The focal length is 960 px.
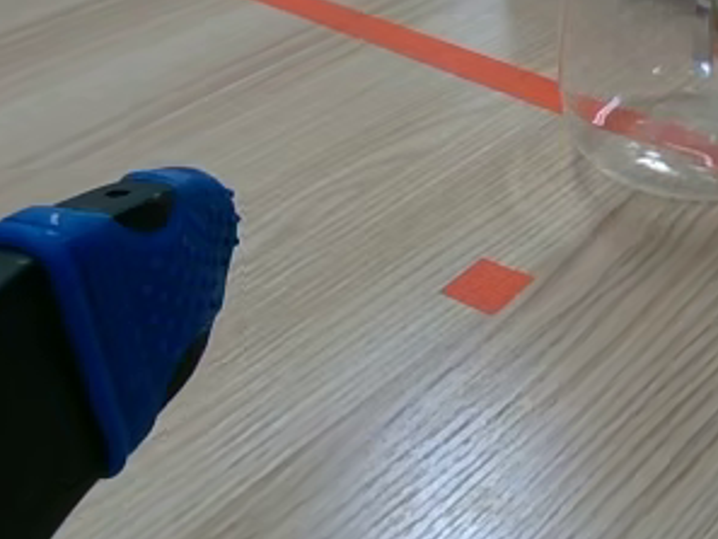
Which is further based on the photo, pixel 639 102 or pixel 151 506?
pixel 639 102

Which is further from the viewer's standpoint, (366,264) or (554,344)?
(366,264)

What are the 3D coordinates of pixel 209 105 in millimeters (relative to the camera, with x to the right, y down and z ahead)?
(-58, -65, 389)

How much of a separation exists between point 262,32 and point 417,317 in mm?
217

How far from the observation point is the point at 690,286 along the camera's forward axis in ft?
0.854

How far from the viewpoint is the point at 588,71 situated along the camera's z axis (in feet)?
0.897

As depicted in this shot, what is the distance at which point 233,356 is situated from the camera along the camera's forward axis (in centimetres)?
26.9

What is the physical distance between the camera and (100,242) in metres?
0.090

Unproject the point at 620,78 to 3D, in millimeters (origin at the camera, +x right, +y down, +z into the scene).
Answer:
(75, -55, 265)

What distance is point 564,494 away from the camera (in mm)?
213

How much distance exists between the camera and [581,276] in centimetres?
27.1

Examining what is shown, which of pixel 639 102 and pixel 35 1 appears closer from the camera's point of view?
pixel 639 102

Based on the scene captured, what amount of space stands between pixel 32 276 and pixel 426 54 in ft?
1.092

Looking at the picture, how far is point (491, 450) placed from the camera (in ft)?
0.745

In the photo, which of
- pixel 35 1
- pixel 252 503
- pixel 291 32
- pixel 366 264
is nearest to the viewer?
pixel 252 503

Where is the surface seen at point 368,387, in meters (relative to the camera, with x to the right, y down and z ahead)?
(0.003, 0.030, 0.251)

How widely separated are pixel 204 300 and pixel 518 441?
5.45 inches

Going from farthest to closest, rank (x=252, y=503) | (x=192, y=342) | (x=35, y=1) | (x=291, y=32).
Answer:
1. (x=35, y=1)
2. (x=291, y=32)
3. (x=252, y=503)
4. (x=192, y=342)

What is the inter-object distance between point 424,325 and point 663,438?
7.5 cm

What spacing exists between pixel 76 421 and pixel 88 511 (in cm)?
15.2

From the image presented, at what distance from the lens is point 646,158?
279 mm

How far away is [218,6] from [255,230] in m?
0.197

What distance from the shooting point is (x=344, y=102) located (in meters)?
0.376
